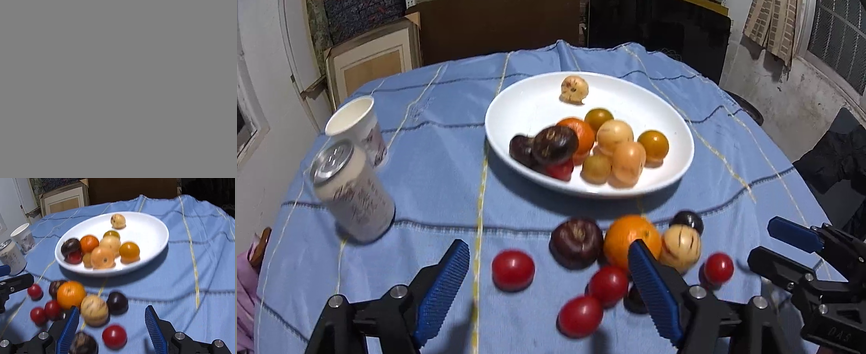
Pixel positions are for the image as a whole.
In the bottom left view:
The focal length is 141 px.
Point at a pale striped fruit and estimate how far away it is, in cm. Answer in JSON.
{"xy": [94, 310], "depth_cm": 17.2}
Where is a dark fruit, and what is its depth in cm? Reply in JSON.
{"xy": [83, 346], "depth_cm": 15.0}
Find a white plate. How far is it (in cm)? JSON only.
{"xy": [148, 227], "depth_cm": 33.3}
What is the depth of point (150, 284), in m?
0.225
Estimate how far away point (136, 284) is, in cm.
23.3
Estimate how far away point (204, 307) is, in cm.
17.0
